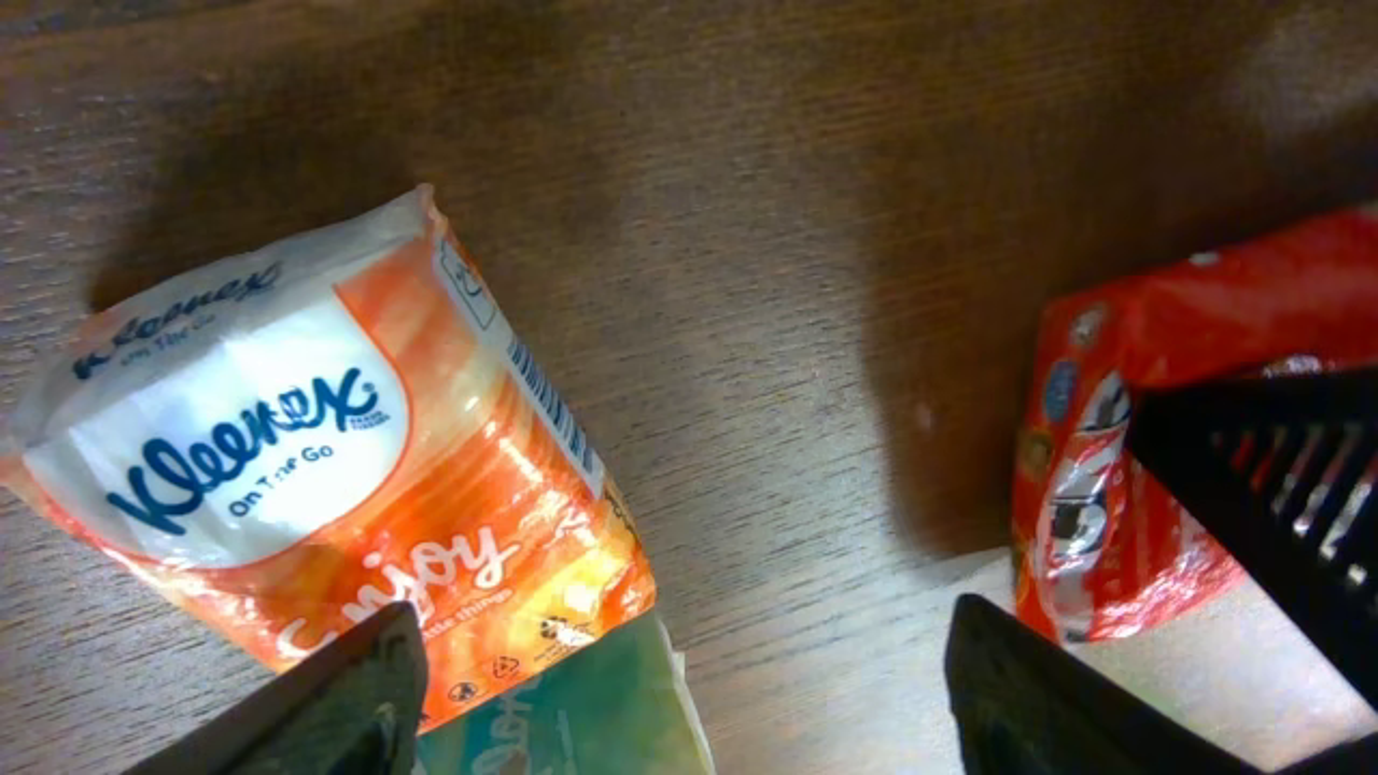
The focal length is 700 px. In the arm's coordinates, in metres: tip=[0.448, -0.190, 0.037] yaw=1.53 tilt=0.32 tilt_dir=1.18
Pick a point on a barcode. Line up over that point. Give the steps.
Barcode: pixel (552, 405)
Spot straight below the gripper: (642, 519)
Gap right in the image ≈ -0.012 m
Gap up in the image ≈ 0.026 m
Image right, in the arm's axes = (cos(yaw), sin(yaw)) = (cos(1.53), sin(1.53)) = (0.041, 0.999)
Image up, in the arm's axes = (-sin(yaw), cos(yaw)) = (-0.999, 0.041)
Move = gap right * image right + gap up * image up = -0.012 * (0.041, 0.999) + 0.026 * (-0.999, 0.041) = (-0.026, -0.011) m
Goal = tip + move = (0.448, -0.190) + (-0.026, -0.011) = (0.422, -0.201) m
Length of the move = sqrt((-0.026)^2 + (-0.011)^2) = 0.028 m
Lined up before moving (within 0.02 m)? 0.028 >= 0.02, so no
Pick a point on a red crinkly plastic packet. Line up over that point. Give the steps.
Red crinkly plastic packet: pixel (1260, 311)
Spot straight below the gripper: (642, 519)
Gap right in the image ≈ 0.124 m
Gap up in the image ≈ 0.022 m
Image right, in the arm's axes = (cos(yaw), sin(yaw)) = (cos(1.53), sin(1.53)) = (0.041, 0.999)
Image up, in the arm's axes = (-sin(yaw), cos(yaw)) = (-0.999, 0.041)
Move = gap right * image right + gap up * image up = 0.124 * (0.041, 0.999) + 0.022 * (-0.999, 0.041) = (-0.017, 0.125) m
Goal = tip + move = (0.448, -0.190) + (-0.017, 0.125) = (0.431, -0.065) m
Length of the move = sqrt((-0.017)^2 + 0.125^2) = 0.126 m
Lined up before moving (within 0.02 m)? 0.126 >= 0.02, so no
